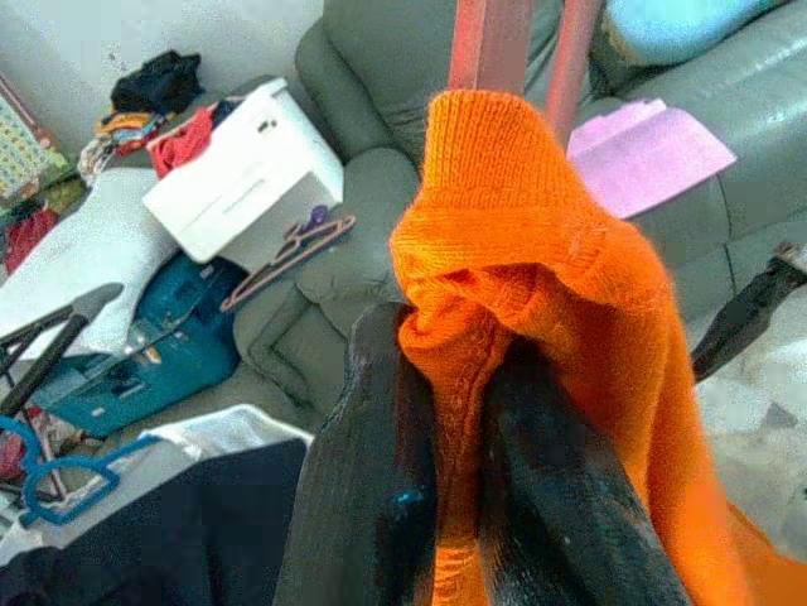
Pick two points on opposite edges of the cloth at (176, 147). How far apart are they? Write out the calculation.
Physical span ≈ 16.3 cm
Endpoints: (153, 164), (212, 123)
Span in pixels = √((212 − 153)² + (164 − 123)²) = 72 px
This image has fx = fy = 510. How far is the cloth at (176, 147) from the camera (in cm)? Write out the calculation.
Distance = focal length × physical span / span in pixels = 510 × 16.3 / 72 = 115.5 cm
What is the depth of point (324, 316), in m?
1.123
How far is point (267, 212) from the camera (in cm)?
119.6
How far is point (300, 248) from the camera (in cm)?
111.3
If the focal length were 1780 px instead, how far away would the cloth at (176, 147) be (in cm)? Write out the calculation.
Distance = focal length × physical span / span in pixels = 1780 × 16.3 / 72 = 403.0 cm
